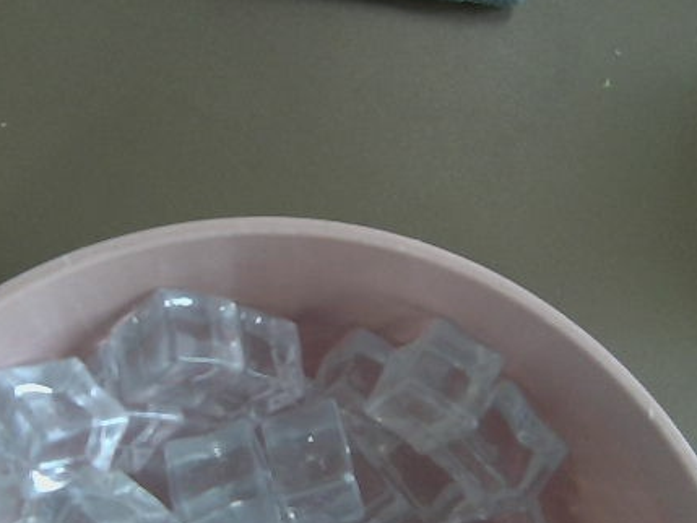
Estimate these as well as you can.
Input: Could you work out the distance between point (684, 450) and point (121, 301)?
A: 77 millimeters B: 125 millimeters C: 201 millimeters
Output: B
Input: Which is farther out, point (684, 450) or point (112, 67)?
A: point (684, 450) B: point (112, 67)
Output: B
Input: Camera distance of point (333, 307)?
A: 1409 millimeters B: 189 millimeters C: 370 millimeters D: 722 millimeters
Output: B
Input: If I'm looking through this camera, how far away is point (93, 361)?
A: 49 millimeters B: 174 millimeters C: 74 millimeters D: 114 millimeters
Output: B
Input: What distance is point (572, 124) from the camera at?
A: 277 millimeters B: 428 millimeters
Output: A
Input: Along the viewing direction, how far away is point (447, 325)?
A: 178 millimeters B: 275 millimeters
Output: A
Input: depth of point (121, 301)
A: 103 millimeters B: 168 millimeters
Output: B
